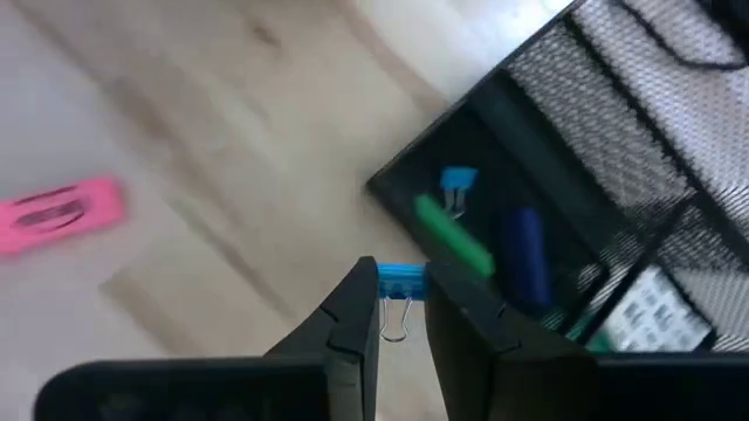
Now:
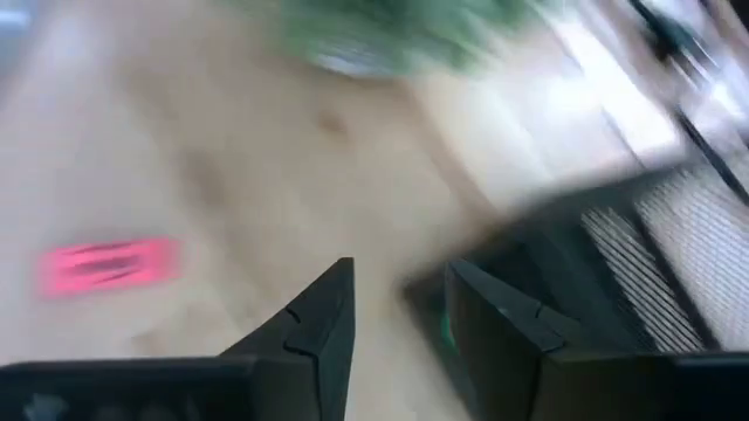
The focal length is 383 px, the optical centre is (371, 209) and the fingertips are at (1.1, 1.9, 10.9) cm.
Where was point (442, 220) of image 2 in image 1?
[393, 109]
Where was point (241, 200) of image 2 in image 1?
[182, 126]
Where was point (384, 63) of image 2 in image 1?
out of view
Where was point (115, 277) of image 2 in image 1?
[63, 225]
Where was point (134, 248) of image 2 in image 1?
[79, 191]
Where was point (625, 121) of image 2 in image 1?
out of view
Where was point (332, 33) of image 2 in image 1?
out of view
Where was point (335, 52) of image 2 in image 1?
out of view
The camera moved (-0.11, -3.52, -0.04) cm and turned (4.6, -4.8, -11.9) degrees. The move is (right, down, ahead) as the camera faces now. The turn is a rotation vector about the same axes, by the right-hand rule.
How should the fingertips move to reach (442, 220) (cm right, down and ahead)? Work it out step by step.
Match in image 1: (393, 109)
Lens distortion: small
Without the rotation = (393, 109) rotated by (-4.6, 4.8, 11.9) degrees = (442, 150)
Disparity in y = 150 - 220 = -70 px
Pixels from centre = 150 - 209 = -59 px
Depth = (focal length · move down - pixels from centre · move ahead) / disparity = (383 · (-3.52) - (-59) · (-0.04)) / (-70) = (-1348.16 - 2.36) / (-70) = -1350.52 / (-70) = 19.3 cm
Right of the camera = (x - centre x) · depth / focal length = (442 - 371) · 19.3 / 383 = 3.6 cm
Down from the camera = (y - centre y) · depth / focal length = (220 - 209) · 19.3 / 383 = 0.6 cm
From the fingertips = (right, down, depth) - fingertips = (3.6, 0.6, 19.3) - (1.1, 1.9, 10.9) = (2.5, -1.3, 8.4) cm
Is that point where the fingertips would close? no
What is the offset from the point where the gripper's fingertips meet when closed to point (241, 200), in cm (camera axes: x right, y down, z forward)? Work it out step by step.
Match in image 1: (182, 126)
Lens distortion: small
Without the rotation = (182, 126) rotated by (-4.6, 4.8, 11.9) degrees = (240, 128)
Disparity in y = 128 - 200 = -72 px
Pixels from centre = 128 - 209 = -81 px
Depth = (focal length · move down - pixels from centre · move ahead) / disparity = (383 · (-3.52) - (-81) · (-0.04)) / (-72) = (-1348.16 - 3.24) / (-72) = -1351.4 / (-72) = 18.8 cm
Right of the camera = (x - centre x) · depth / focal length = (241 - 371) · 18.8 / 383 = -6.4 cm
Down from the camera = (y - centre y) · depth / focal length = (200 - 209) · 18.8 / 383 = -0.4 cm
From the fingertips = (right, down, depth) - fingertips = (-6.4, -0.4, 18.8) - (1.1, 1.9, 10.9) = (-7.5, -2.3, 7.9) cm
Is that point where the fingertips would close? no
